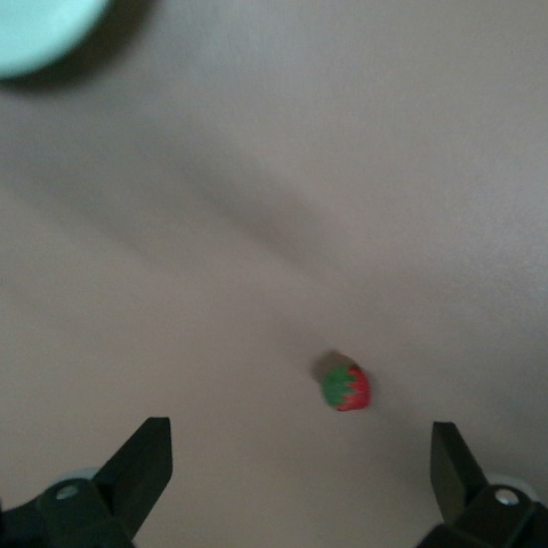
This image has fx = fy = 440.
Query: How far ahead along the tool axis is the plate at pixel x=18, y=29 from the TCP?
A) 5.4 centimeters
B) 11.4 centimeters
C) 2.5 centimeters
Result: B)
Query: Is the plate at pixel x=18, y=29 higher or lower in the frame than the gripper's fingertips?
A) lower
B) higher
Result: B)
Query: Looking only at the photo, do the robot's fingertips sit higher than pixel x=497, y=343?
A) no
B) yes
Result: A)
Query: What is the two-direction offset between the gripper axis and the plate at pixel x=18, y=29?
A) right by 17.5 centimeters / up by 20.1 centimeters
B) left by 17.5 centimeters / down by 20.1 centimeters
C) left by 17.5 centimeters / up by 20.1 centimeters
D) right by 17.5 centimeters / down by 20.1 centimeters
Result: C)
